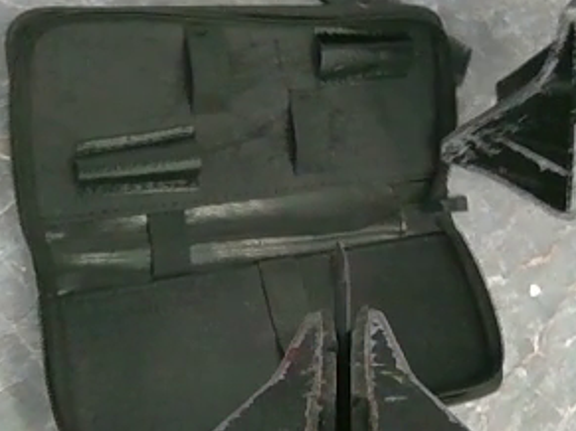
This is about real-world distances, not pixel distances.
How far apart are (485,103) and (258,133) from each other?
6.01 inches

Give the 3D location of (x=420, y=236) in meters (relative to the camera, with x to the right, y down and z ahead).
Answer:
(0.073, 0.011, 0.420)

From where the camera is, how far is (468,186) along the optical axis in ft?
1.447

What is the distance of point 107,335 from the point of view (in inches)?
13.67

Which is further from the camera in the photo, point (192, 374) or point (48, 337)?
point (192, 374)

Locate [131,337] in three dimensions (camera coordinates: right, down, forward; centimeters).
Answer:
(-6.9, 5.4, 35.2)

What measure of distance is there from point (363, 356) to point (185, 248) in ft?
0.856

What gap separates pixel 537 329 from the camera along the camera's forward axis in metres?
0.450

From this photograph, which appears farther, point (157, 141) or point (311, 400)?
point (157, 141)

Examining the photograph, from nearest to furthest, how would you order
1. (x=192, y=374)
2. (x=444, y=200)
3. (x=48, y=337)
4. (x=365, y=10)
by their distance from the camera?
(x=48, y=337) < (x=192, y=374) < (x=365, y=10) < (x=444, y=200)

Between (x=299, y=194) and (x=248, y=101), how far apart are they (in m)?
0.056

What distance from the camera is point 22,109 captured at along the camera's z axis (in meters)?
0.335

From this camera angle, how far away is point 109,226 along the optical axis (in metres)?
0.354

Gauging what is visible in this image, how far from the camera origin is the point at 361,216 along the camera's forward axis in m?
0.407

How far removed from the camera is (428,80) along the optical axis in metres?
0.417

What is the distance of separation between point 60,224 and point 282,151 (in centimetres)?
10.9

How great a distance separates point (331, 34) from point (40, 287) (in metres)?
0.184

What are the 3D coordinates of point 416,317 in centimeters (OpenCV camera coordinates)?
(6.9, 5.5, 41.1)

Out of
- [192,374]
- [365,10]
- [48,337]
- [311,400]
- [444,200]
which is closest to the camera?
[311,400]

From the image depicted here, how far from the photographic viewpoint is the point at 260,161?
38.3 centimetres

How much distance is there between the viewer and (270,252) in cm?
38.9

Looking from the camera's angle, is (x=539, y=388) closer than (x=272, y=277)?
No

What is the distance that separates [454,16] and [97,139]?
0.736ft
